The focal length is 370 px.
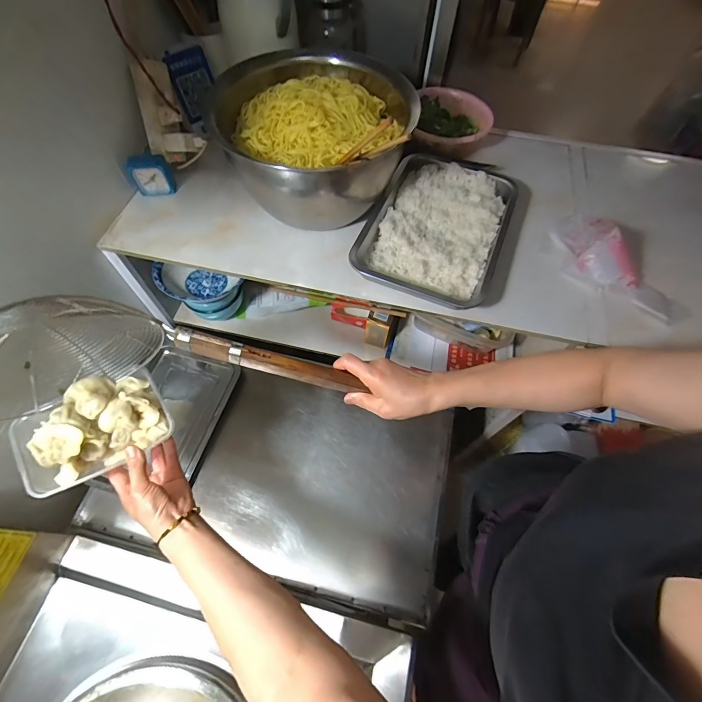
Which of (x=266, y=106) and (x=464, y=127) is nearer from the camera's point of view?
(x=266, y=106)

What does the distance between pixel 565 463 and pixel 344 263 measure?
1.453ft

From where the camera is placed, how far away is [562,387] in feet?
1.328

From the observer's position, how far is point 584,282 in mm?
582

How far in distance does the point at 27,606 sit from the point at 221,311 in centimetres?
53.6

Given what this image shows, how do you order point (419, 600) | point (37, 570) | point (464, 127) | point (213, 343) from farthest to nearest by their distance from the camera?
point (464, 127) → point (419, 600) → point (37, 570) → point (213, 343)

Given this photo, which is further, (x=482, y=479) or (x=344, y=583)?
(x=344, y=583)

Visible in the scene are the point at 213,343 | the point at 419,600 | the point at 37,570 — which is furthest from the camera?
the point at 419,600

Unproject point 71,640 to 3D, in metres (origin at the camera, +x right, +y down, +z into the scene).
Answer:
(-0.385, 0.399, 0.504)

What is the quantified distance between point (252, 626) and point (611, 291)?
25.46 inches

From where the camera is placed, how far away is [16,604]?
47.4 cm

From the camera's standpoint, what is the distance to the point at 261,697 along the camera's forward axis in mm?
300

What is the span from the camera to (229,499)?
652 mm

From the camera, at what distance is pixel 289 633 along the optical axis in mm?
324

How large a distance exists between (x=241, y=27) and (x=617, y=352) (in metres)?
0.777

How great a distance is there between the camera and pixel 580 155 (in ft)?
2.504

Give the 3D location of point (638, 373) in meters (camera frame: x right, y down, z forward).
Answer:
(0.280, 0.022, 0.357)

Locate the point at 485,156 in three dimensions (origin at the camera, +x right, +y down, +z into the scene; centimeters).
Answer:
(28.1, -40.7, 76.7)

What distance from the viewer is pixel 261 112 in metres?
0.565

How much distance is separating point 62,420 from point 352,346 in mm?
509

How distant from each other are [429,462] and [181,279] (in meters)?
0.606

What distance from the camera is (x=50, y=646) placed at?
0.502m

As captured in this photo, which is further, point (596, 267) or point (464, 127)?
point (464, 127)
